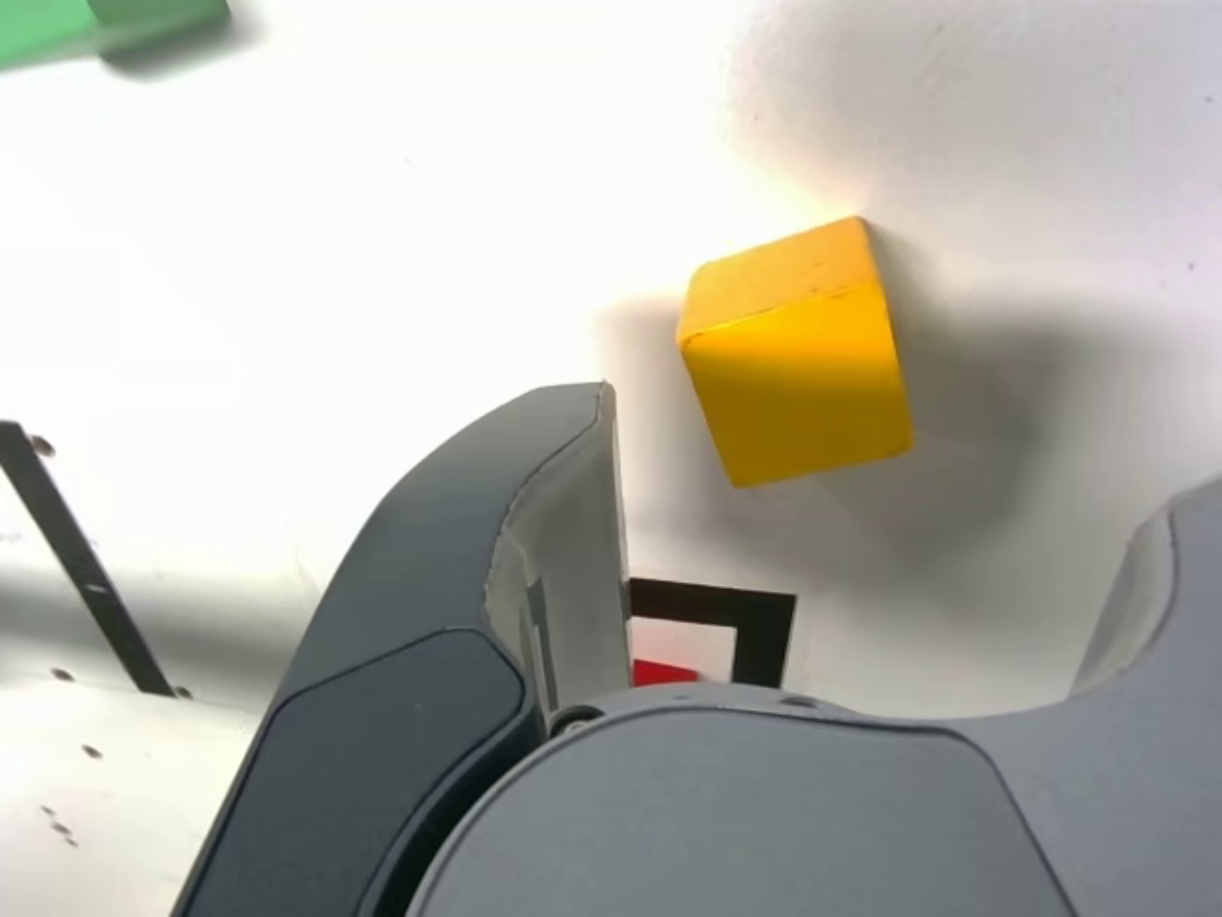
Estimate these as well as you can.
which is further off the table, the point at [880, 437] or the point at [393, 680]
The point at [393, 680].
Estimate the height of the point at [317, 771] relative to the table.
Approximately 14.5 cm.
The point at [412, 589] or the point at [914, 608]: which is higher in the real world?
The point at [412, 589].
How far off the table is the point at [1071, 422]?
Approximately 0.0 cm.
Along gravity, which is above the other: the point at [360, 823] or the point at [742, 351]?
The point at [360, 823].
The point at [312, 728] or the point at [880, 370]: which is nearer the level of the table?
The point at [880, 370].
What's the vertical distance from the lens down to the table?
Approximately 17.7 cm.
